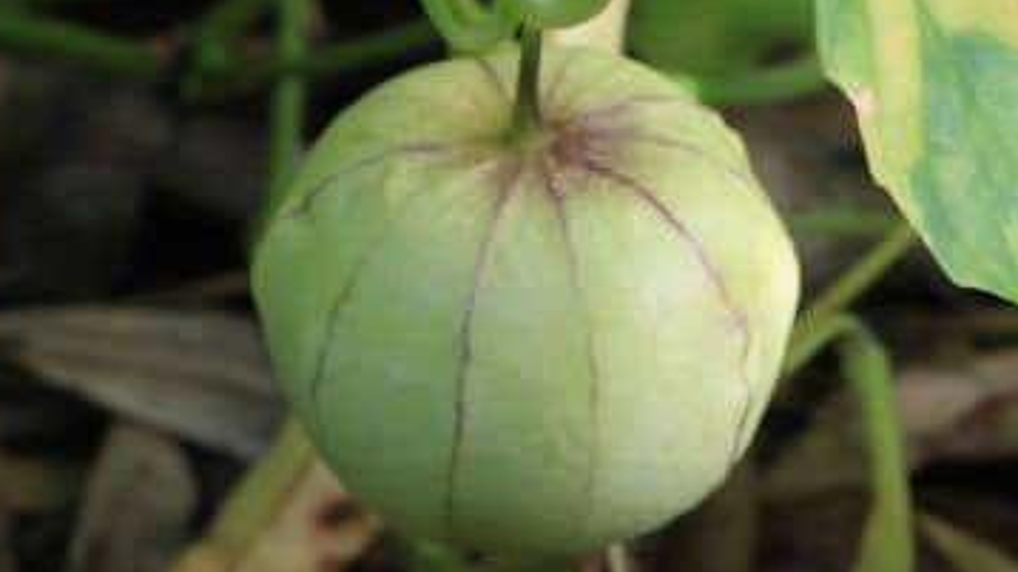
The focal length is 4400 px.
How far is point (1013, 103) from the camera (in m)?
0.315
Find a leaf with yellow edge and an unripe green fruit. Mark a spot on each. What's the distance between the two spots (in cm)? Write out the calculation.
Leaf with yellow edge: pixel (979, 64), depth ~ 31.5 cm
Unripe green fruit: pixel (527, 303), depth ~ 34.5 cm
Gap in the image plane ~ 3.6 cm
Depth gap = 34.5 - 31.5 = 3.0 cm
Distance = sqrt(gap in the image plane**2 + depth gap**2) = sqrt(3.6**2 + 3.0**2) = 4.7 cm
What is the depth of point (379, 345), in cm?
35.0
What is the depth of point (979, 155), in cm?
31.2
